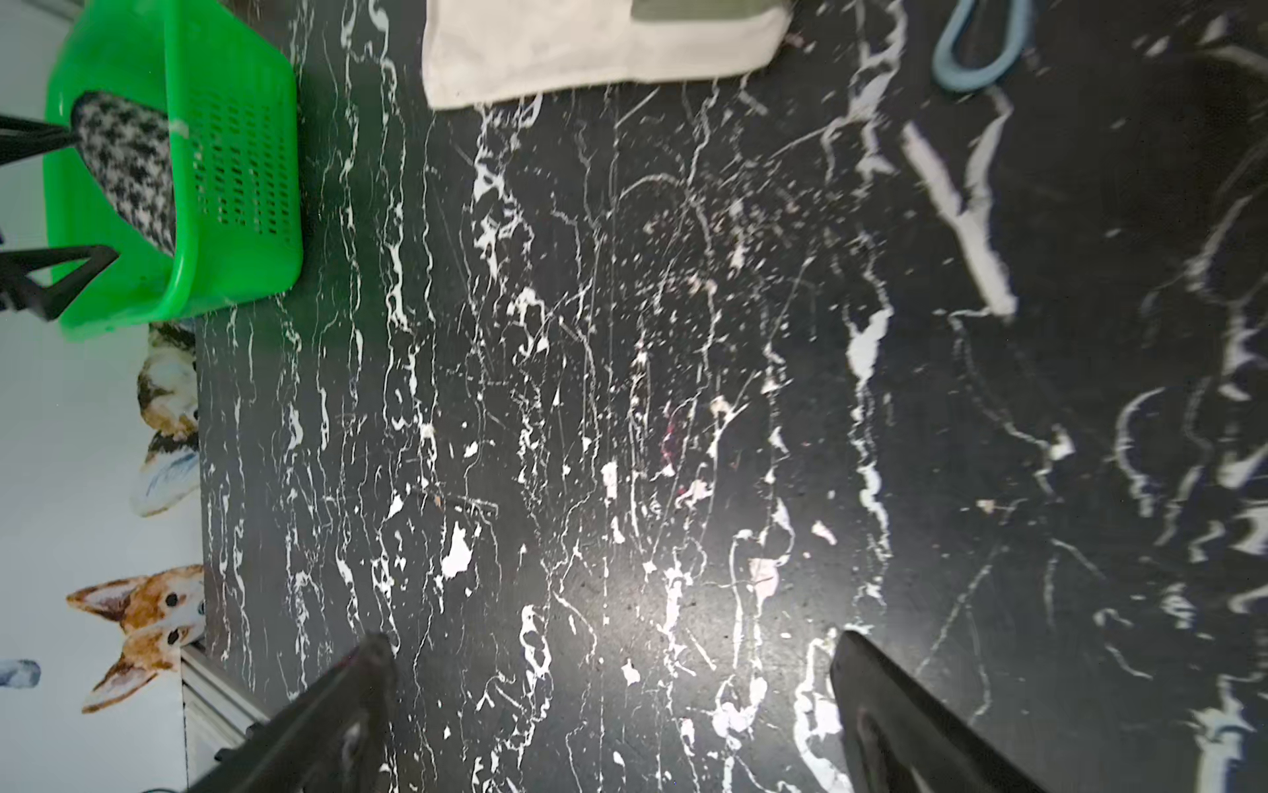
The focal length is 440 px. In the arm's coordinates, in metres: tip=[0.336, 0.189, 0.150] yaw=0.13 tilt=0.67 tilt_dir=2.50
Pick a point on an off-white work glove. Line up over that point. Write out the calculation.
Off-white work glove: pixel (584, 47)
Going straight down, the gripper lands at: (760, 511)
Offset right in the picture ≈ -0.095 m
Offset up in the picture ≈ 0.234 m
Picture right, in the arm's axes = (cos(yaw), sin(yaw)) = (cos(0.13), sin(0.13)) = (0.992, 0.130)
Picture up, in the arm's axes = (-sin(yaw), cos(yaw)) = (-0.130, 0.992)
Move = offset right * picture right + offset up * picture up = -0.095 * (0.992, 0.130) + 0.234 * (-0.130, 0.992) = (-0.125, 0.220) m
Goal = tip + move = (0.336, 0.189) + (-0.125, 0.220) = (0.211, 0.409) m
Distance to move = sqrt((-0.125)^2 + 0.220^2) = 0.253 m
Lined up before moving (within 0.02 m)? 0.253 >= 0.02, so no
